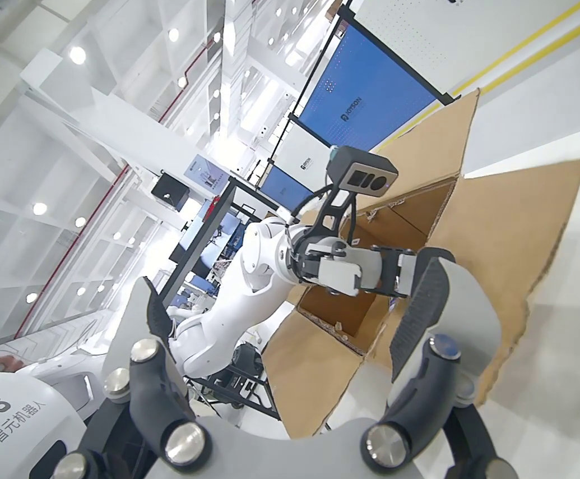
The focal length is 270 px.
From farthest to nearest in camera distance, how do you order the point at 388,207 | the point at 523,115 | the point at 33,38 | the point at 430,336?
the point at 33,38 → the point at 523,115 → the point at 388,207 → the point at 430,336

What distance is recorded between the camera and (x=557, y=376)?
246 mm

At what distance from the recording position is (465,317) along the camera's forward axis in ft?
0.25

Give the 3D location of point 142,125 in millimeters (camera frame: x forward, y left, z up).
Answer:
(3864, 2084, 1581)

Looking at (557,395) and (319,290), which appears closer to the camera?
(557,395)

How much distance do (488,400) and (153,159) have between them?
438.2cm

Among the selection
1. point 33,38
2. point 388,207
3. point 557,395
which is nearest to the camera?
point 557,395

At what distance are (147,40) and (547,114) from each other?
516.1 centimetres

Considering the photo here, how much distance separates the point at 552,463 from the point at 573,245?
0.775ft

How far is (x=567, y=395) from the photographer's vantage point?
0.23 meters

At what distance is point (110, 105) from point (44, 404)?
459.7cm

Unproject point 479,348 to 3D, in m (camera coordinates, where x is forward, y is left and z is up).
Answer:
(0.075, -0.055, -0.032)

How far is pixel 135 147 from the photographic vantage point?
3.85 m

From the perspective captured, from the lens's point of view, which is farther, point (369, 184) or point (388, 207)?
point (388, 207)

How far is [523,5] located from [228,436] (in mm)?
2414

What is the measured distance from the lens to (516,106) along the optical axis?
1466mm

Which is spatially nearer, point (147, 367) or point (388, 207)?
point (147, 367)

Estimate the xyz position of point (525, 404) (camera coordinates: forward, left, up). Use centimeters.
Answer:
(25.8, -24.8, -17.4)

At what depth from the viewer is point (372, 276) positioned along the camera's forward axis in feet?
0.89

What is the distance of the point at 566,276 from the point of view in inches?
11.30

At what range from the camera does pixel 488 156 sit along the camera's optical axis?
146.9cm

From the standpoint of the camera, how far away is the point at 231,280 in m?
0.41

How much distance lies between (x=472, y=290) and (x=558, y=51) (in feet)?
7.33
